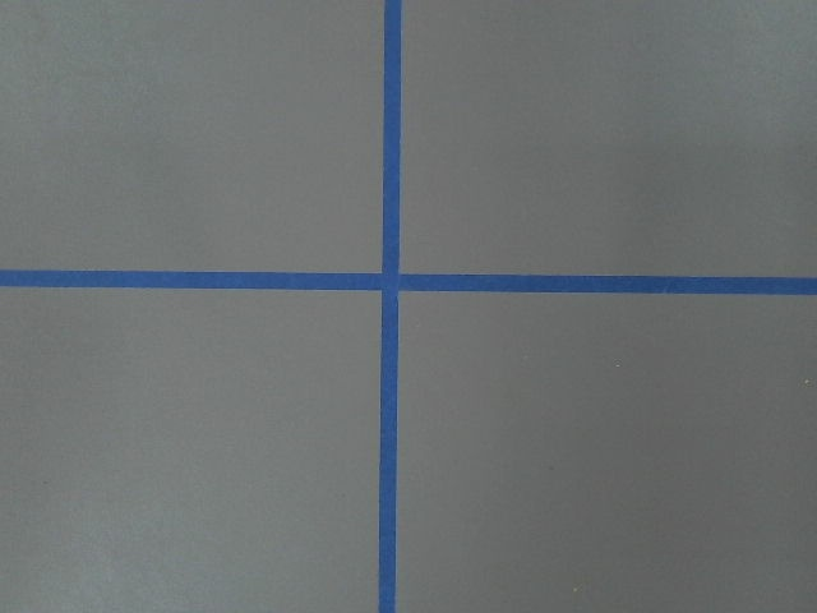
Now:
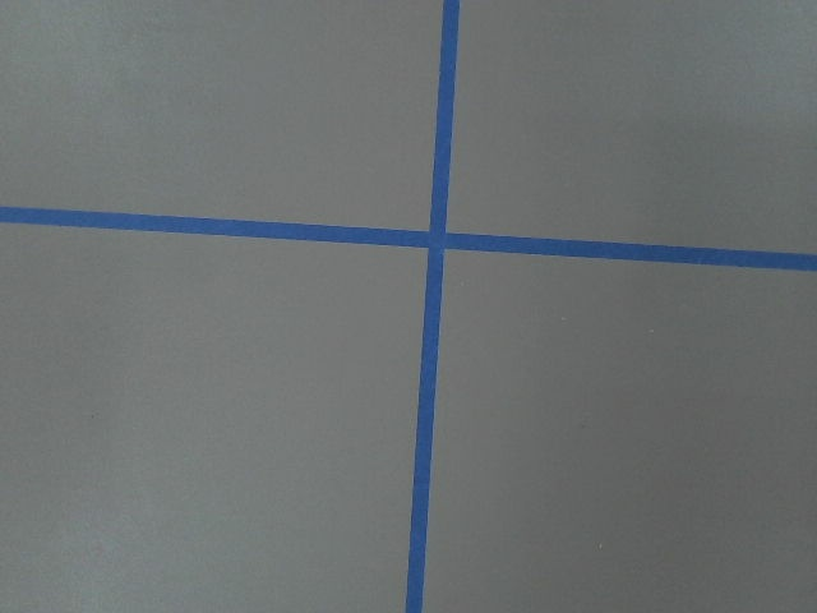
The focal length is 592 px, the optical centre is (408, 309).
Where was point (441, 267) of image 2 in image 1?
[396, 310]
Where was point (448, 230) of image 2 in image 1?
[402, 271]
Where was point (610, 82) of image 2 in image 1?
[563, 106]
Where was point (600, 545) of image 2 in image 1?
[574, 589]
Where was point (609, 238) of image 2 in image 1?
[569, 271]
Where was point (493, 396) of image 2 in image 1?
[457, 441]
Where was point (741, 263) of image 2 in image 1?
[708, 291]
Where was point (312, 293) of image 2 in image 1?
[263, 343]
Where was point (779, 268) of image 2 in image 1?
[748, 294]
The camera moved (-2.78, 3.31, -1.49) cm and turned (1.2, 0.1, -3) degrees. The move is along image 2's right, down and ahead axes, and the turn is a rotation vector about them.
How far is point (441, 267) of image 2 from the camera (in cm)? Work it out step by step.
In image 1: (396, 310)
Lens distortion: small
With the camera's turn undone = (396, 310) rotated by (-1.2, -0.1, 3) degrees = (395, 322)
Parallax in y = 322 - 267 = 55 px
Pixels from centre = 322 - 309 = 13 px
Depth = (focal length · move down - pixels from centre · move ahead) / parallax = (592 · 3.31 - 13 · (-1.49)) / 55 = (1959.52 - (-19.37)) / 55 = 1978.89 / 55 = 36.0 cm
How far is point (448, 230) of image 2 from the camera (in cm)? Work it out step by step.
In image 1: (402, 271)
Lens distortion: small
With the camera's turn undone = (402, 271) rotated by (-1.2, -0.1, 3) degrees = (403, 283)
Parallax in y = 283 - 230 = 53 px
Pixels from centre = 283 - 309 = -26 px
Depth = (focal length · move down - pixels from centre · move ahead) / parallax = (592 · 3.31 - (-26) · (-1.49)) / 53 = (1959.52 - 38.74) / 53 = 1920.78 / 53 = 36.2 cm
